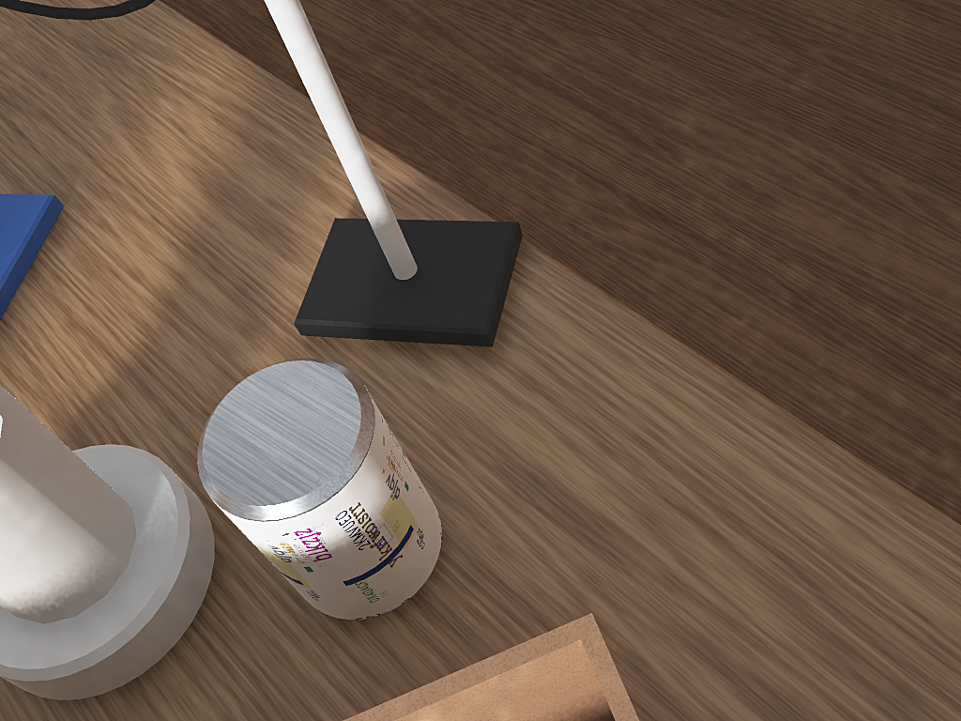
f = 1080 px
How far into the scene is the can at (321, 487), counting from the camera in cm?
Answer:
Roughly 41 cm
how far is the can at (321, 487) from the surface at (171, 372) in real life
Measure in cm.
Answer:
Roughly 23 cm
Please tell me the depth of the surface at (171, 372) as seen from the camera. Measure in cm.
Answer:
Roughly 60 cm
Work out how far the surface at (160, 474) is from the camera's viewpoint. Measure in cm.
Answer:
Roughly 52 cm
From the camera's point of view, is the surface at (702, 20) more than 120 cm away?
Answer:
Yes
how far away is the surface at (574, 346) from the camera in this shot
Measure in cm.
Answer:
Roughly 55 cm
depth from camera for the surface at (909, 386)
Measure in cm.
Answer:
Roughly 131 cm
